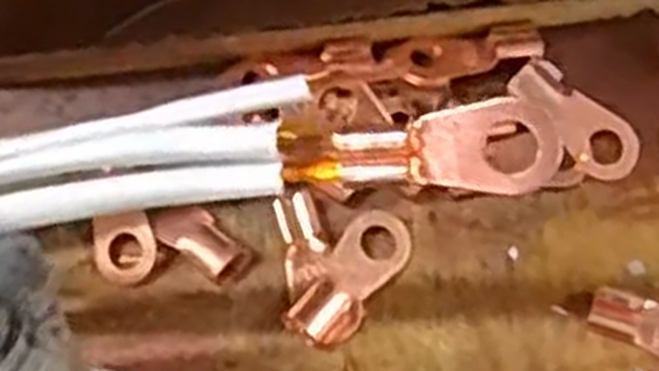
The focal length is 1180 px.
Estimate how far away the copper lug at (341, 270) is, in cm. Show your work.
Opposite edges: (393, 213), (300, 335)
True span ≈ 4.2 cm
Span in the image = sqrt((393 - 300)^2 + (335 - 213)^2) = 153 px
Depth = focal length * true span / span in the image = 1180 * 4.2 / 153 = 32.4 cm
